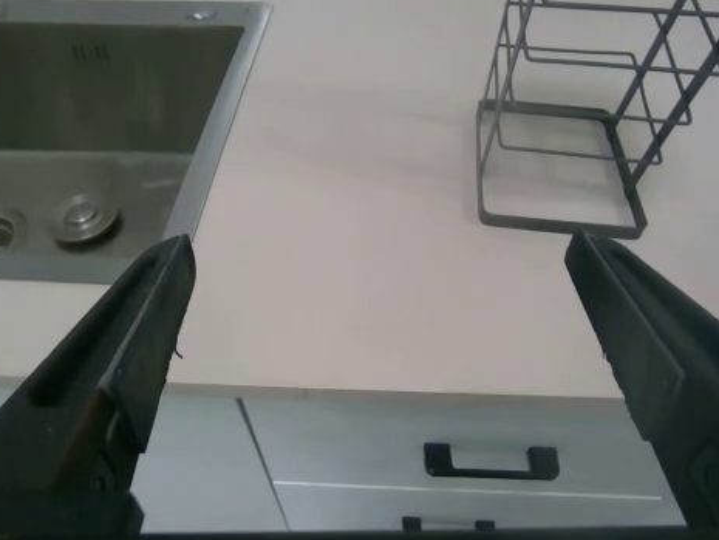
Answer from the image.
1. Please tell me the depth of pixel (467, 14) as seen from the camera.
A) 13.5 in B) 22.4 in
B
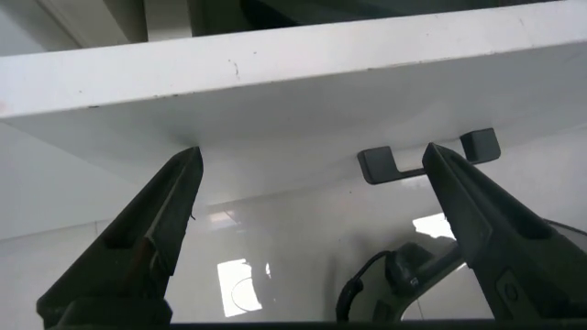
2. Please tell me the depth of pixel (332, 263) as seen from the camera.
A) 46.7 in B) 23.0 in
B
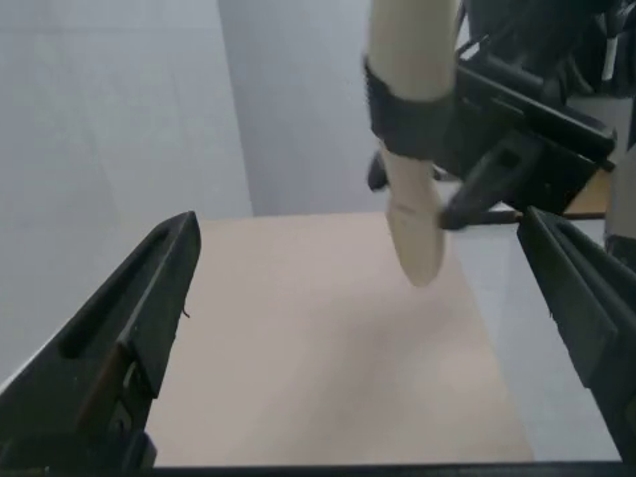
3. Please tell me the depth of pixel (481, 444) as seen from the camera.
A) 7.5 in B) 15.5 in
B
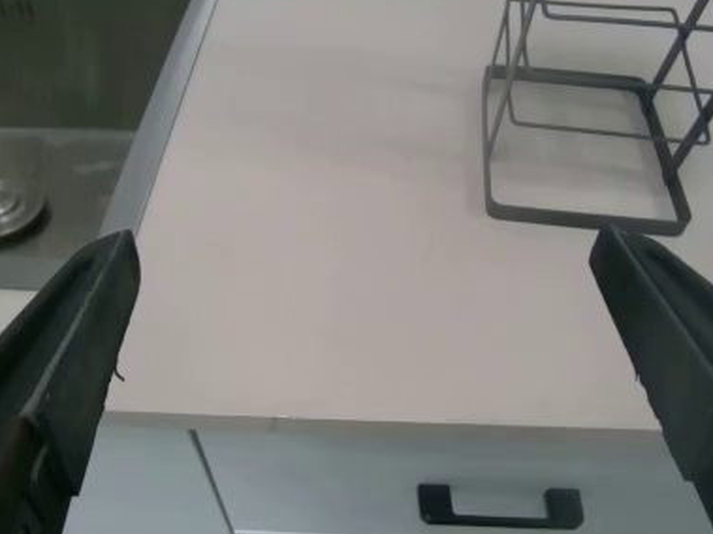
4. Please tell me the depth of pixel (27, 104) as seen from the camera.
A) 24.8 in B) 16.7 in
A
